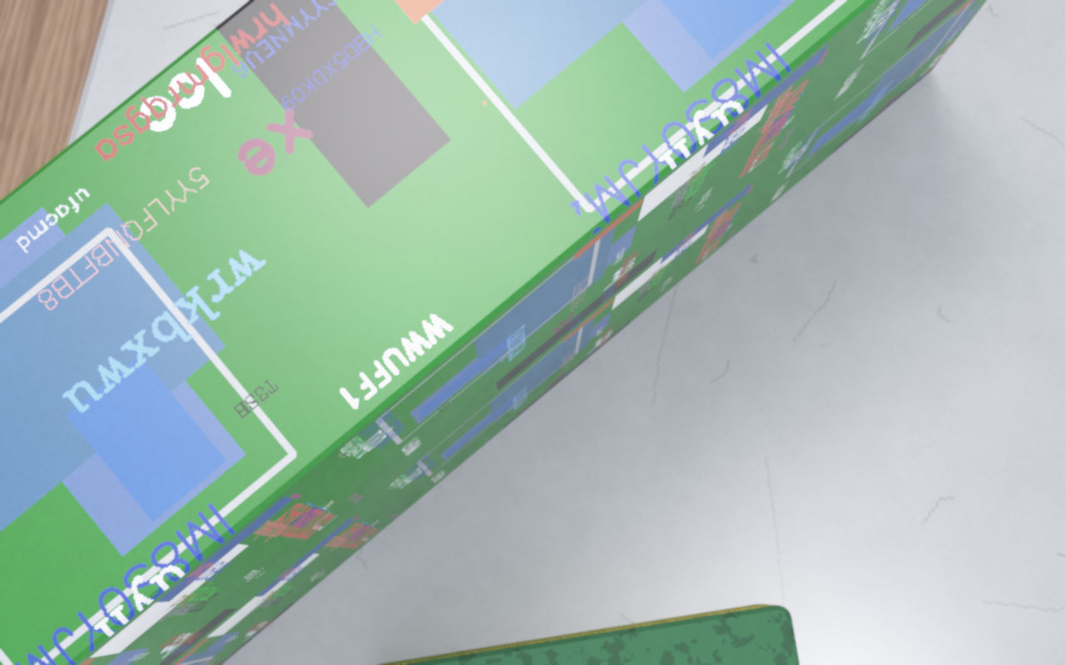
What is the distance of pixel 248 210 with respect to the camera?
28.3cm

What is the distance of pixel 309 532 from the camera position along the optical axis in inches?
13.84

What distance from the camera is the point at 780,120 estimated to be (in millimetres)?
334

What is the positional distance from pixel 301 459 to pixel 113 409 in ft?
0.089

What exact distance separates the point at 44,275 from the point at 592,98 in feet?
0.266

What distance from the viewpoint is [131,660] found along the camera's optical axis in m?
0.321

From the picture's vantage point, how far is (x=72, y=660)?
276mm

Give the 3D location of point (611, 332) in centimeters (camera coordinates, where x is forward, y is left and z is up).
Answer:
(45.8, -1.8, 0.0)

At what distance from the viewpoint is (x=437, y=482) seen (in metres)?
0.466

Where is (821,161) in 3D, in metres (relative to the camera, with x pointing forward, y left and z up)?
(0.477, -0.069, 0.041)

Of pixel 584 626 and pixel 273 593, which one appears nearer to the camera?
pixel 273 593

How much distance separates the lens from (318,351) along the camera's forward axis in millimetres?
281

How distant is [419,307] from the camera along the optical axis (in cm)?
28.1

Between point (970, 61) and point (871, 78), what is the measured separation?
107 millimetres

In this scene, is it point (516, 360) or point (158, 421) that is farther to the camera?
point (516, 360)

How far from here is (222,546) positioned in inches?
11.08

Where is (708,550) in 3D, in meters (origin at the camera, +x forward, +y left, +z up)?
(0.470, -0.041, -0.051)

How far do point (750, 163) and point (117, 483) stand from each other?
0.443 feet

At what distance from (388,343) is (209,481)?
31 millimetres

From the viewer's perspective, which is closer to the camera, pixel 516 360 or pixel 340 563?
pixel 516 360

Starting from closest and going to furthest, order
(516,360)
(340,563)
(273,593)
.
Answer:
1. (516,360)
2. (273,593)
3. (340,563)

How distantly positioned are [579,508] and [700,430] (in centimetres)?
3.4

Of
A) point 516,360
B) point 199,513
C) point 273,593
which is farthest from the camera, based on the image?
point 273,593
